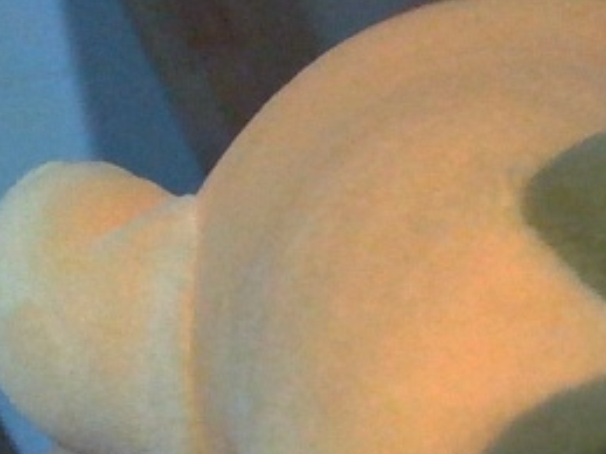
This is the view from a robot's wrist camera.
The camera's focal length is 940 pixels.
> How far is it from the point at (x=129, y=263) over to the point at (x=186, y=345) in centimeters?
2.0 centimetres
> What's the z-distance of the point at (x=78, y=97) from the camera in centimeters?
42.3 centimetres
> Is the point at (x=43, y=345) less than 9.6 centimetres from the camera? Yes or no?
No
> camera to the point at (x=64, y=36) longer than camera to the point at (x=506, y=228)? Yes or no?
Yes
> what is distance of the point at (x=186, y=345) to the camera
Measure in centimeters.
12.0 centimetres
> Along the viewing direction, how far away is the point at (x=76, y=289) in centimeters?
13.9 centimetres
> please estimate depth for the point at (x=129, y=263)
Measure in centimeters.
13.5 centimetres
